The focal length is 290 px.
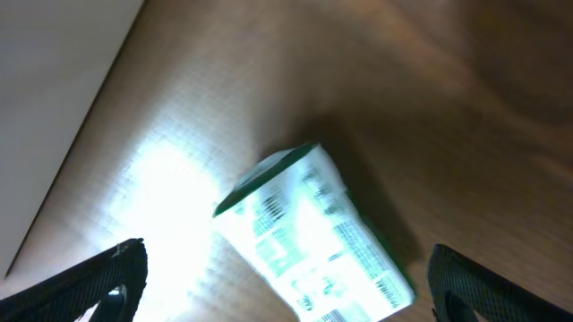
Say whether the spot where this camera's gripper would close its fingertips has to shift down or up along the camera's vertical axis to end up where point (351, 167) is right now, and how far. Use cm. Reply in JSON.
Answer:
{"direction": "up", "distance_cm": 3.1}

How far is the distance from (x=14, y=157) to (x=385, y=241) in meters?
0.20

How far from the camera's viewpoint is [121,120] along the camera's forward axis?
151 mm

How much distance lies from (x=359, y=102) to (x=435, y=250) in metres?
0.08

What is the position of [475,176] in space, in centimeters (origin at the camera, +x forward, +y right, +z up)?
(14.9, 9.9, -0.9)

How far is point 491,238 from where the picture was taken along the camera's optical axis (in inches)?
6.13

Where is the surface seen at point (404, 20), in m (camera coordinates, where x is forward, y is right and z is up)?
(0.136, 0.057, 0.066)

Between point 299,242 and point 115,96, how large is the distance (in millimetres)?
118

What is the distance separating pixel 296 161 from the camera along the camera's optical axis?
12.0 centimetres

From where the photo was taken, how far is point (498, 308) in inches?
2.60

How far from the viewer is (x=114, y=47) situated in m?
0.14

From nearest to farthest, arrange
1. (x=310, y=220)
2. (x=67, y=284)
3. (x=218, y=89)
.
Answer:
(x=67, y=284)
(x=310, y=220)
(x=218, y=89)

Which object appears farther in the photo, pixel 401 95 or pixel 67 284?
pixel 401 95

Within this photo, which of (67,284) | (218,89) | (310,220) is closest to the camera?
(67,284)

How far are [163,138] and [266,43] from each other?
7.2cm

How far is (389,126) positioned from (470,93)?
4.1 centimetres

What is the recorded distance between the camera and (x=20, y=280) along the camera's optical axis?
0.569ft

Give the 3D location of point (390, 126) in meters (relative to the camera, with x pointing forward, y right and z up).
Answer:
(0.146, 0.054, 0.017)

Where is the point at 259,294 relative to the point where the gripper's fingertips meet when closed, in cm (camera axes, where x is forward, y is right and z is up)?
(7.4, -1.4, -4.4)

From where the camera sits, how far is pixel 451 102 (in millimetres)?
142

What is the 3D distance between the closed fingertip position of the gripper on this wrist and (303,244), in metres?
0.03

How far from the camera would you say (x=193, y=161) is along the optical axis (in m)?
0.15

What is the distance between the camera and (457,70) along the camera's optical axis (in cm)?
13.9

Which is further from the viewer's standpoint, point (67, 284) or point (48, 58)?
point (48, 58)

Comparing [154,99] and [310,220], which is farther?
[154,99]

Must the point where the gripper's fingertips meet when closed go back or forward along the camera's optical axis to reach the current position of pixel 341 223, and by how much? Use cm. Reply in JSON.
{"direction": "forward", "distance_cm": 3.1}

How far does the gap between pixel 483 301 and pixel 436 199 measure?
0.293ft
